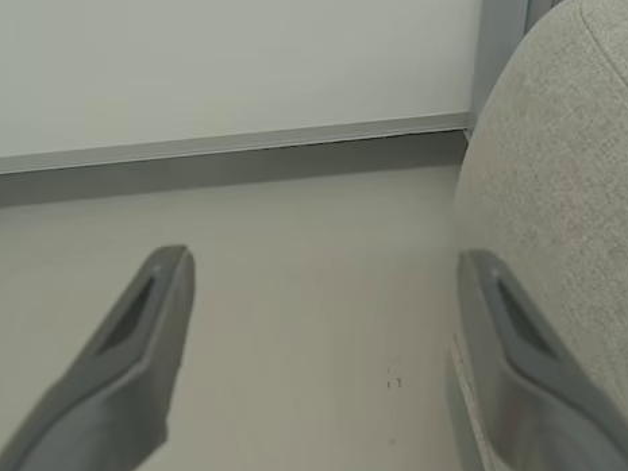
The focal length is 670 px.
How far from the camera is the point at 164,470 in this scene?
50.5 cm

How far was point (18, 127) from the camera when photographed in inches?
25.99

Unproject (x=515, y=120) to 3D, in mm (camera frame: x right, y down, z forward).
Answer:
(96, -55, 318)

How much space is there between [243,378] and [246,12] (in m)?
0.324

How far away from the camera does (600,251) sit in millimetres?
239

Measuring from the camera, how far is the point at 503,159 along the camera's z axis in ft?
1.061

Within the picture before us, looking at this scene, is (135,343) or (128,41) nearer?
(135,343)

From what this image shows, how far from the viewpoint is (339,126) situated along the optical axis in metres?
0.682

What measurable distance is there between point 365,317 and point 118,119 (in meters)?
0.314

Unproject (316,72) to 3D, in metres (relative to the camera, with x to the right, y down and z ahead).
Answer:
(0.004, -0.157, 0.641)

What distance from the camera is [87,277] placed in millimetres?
667

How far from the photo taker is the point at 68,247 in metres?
0.702

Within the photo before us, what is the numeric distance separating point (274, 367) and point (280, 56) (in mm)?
289

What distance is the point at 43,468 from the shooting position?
0.226 ft

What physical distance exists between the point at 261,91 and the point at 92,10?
0.168 meters

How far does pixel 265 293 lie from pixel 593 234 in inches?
16.60

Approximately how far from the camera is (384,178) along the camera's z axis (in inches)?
29.40

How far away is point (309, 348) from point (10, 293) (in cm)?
31.3

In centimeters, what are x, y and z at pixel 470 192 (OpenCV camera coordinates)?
(8.8, -2.5, 37.1)
